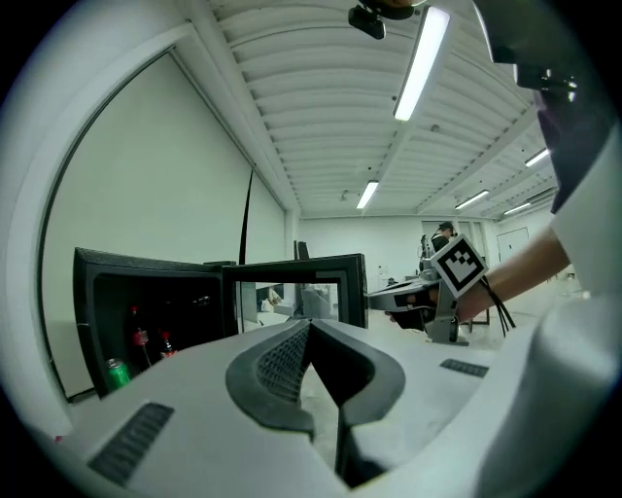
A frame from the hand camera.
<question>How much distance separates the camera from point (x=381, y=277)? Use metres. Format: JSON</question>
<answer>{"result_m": 4.036}</answer>
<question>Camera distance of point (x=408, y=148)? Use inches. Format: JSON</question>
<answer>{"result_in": 75.8}</answer>
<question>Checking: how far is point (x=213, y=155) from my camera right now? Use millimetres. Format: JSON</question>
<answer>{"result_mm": 1159}</answer>
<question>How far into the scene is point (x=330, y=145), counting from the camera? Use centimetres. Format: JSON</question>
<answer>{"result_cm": 204.4}</answer>
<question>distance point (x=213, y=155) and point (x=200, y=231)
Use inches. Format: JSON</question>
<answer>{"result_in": 31.3}</answer>
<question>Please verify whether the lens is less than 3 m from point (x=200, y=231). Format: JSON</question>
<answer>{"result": true}</answer>
